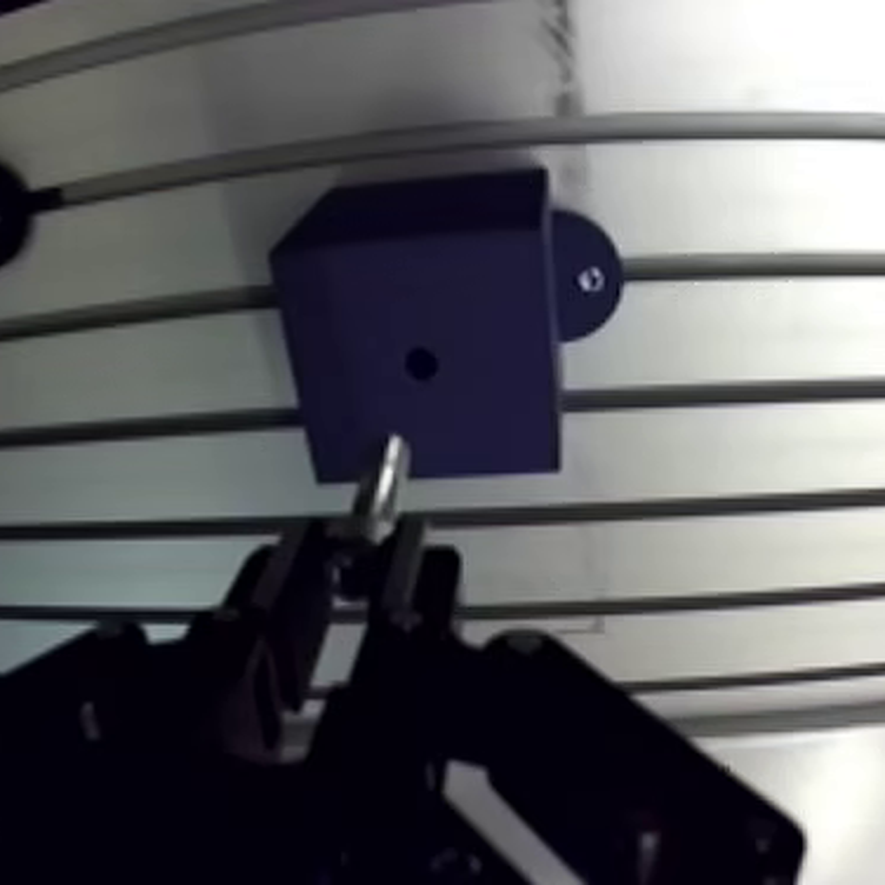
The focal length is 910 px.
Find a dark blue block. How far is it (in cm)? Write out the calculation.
Position in the image: (410, 264)
Endpoints: (289, 336), (554, 319)
Span in the image = √((554 - 289)² + (336 - 319)²) = 266 px
Actual span ≈ 7.4 cm
Depth = focal length × actual span / span in the image = 910 × 7.4 / 266 = 25.3 cm
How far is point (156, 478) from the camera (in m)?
0.358
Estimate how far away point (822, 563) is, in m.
0.367
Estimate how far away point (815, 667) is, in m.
0.398
